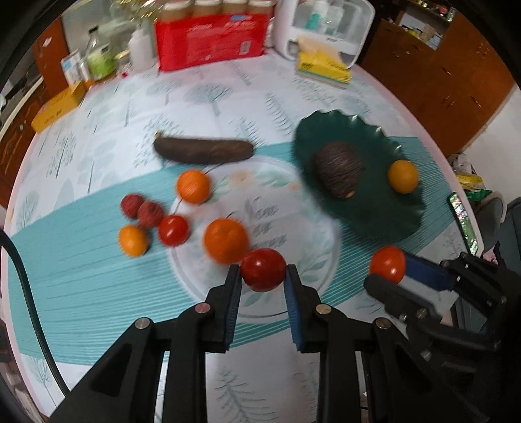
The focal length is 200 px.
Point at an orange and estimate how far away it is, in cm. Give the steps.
Location: (227, 243)
Edges: (206, 250), (246, 231)
Size in pixels = sqrt((246 - 206)**2 + (250 - 231)**2) = 44 px
True size ~ 4.0 cm
Depth = focal length * true size / size in pixels = 200 * 4.0 / 44 = 18.2 cm
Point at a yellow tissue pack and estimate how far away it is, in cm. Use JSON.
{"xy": [319, 61], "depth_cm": 34.1}
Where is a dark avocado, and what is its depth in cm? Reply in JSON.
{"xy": [339, 168], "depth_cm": 20.2}
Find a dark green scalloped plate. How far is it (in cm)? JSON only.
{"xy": [377, 212], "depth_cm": 24.3}
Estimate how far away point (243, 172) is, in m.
0.247
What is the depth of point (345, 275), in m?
0.210
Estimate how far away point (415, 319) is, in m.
0.072
